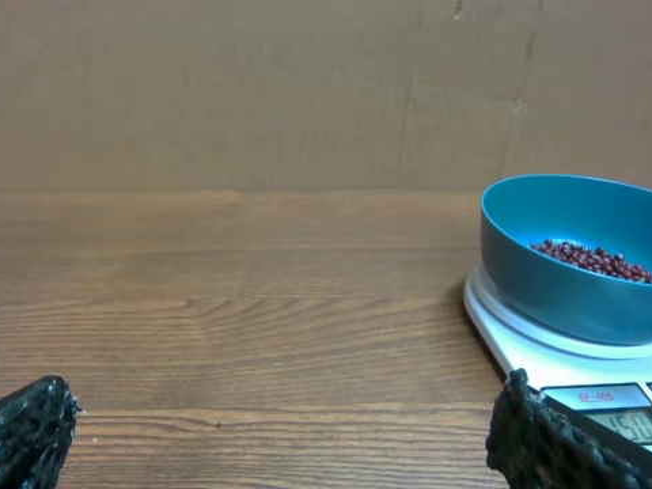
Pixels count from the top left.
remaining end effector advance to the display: 121 mm
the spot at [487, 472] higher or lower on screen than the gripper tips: Lower
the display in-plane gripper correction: Right by 210 mm, down by 142 mm
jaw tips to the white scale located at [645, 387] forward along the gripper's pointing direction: 145 mm
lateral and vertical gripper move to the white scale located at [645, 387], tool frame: Right by 233 mm, down by 136 mm
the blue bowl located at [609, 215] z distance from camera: 376 mm
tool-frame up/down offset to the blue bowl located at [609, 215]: Down by 70 mm
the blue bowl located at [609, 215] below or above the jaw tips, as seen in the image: Above
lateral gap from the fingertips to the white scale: Right by 233 mm
